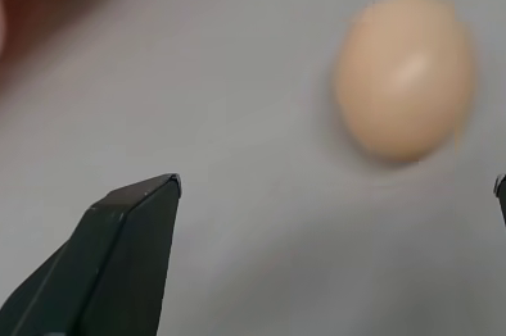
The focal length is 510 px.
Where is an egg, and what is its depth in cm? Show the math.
Location: (403, 75)
Edge pixels: (341, 119), (469, 31)
Span in the image = √((469 − 341)² + (119 − 31)²) = 155 px
Real span ≈ 4.5 cm
Depth = focal length × real span ÷ span in the image = 510 × 4.5 ÷ 155 = 14.8 cm
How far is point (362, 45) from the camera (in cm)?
14.2
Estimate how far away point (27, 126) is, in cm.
16.3
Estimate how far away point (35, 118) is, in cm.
16.4
